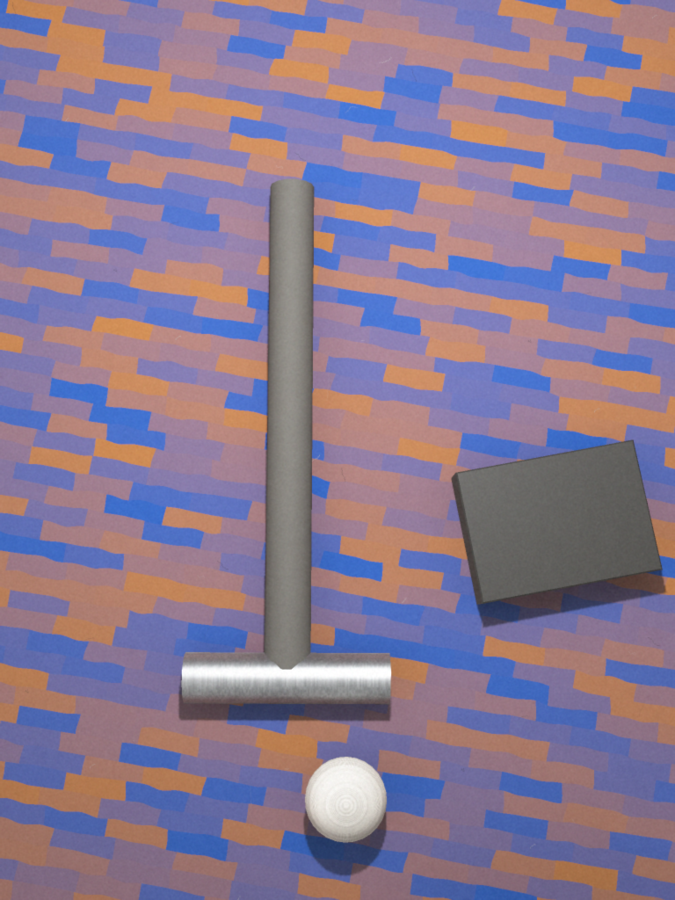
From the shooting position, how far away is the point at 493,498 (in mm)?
627

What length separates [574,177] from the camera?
680 mm

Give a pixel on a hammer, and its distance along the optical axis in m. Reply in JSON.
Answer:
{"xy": [288, 505], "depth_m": 0.627}

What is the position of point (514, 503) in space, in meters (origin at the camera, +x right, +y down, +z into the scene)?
(0.095, 0.029, 0.626)

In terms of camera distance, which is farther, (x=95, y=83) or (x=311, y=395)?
(x=95, y=83)

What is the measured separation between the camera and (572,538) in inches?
24.55

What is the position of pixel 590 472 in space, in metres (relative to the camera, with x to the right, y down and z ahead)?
(0.136, 0.012, 0.629)

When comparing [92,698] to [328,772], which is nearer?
[328,772]

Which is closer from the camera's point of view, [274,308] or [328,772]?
[328,772]

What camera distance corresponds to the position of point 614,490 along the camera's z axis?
0.627 meters

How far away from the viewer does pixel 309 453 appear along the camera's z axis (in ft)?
2.094

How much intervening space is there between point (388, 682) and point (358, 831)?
0.250 ft

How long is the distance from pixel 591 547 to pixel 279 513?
0.168 metres

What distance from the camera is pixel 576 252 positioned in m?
0.674

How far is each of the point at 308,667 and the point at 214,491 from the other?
113 millimetres

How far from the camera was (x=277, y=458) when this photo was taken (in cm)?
63.2

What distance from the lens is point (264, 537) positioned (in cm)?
65.0

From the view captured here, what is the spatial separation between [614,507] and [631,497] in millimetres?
11
